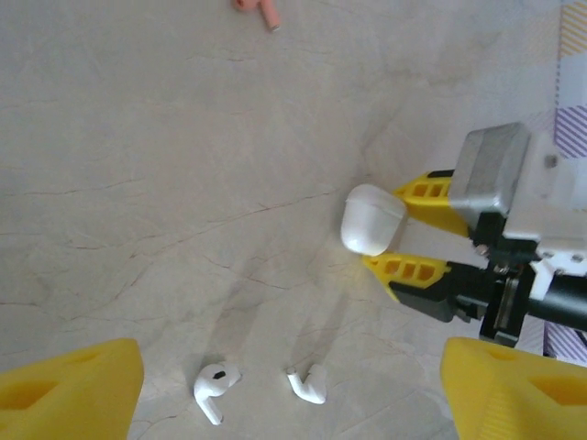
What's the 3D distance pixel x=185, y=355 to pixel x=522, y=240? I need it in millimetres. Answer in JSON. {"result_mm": 164}
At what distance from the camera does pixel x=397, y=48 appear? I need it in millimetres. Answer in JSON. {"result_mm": 280}
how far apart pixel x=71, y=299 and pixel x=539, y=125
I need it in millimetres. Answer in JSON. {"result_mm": 615}
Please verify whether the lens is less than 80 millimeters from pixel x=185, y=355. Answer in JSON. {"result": false}
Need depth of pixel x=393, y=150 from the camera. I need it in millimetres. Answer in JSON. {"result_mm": 282}
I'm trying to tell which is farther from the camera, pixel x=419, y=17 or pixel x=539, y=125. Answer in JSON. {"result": "pixel x=539, y=125"}
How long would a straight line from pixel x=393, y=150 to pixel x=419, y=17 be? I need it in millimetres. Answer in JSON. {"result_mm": 120}
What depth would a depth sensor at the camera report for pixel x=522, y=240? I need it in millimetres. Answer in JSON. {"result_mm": 157}
